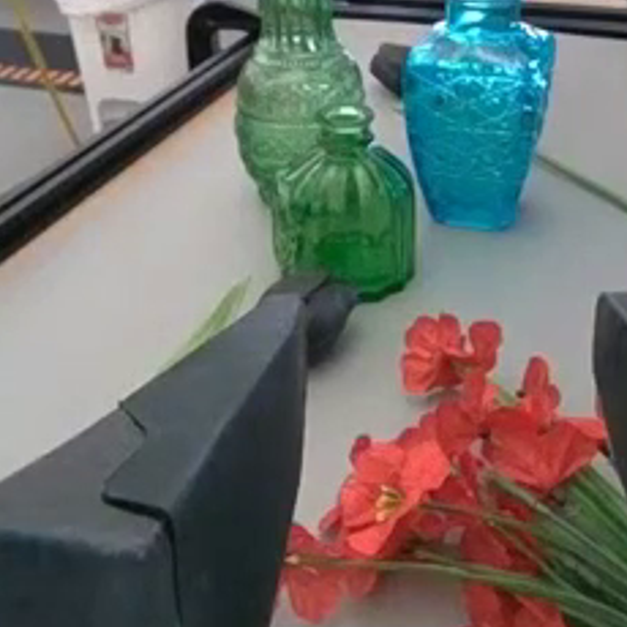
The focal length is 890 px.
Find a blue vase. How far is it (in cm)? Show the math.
Location: (481, 64)
Edges: (405, 85), (545, 106)
Span in the image = sqrt((545 - 405)^2 + (106 - 85)^2) = 142 px
Physical span: about 7.0 cm
Distance from the camera = focal length * physical span / span in the image = 890 * 7.0 / 142 = 43.9 cm
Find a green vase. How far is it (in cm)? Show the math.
Location: (347, 197)
Edges: (276, 203), (413, 203)
Span in the image = 413 - 276 = 137 px
Physical span: about 6.3 cm
Distance from the camera = focal length * physical span / span in the image = 890 * 6.3 / 137 = 40.9 cm
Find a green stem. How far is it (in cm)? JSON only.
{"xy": [565, 173], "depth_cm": 51.7}
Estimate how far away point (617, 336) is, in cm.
9.7
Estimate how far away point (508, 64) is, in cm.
41.9
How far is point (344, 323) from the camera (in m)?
0.383
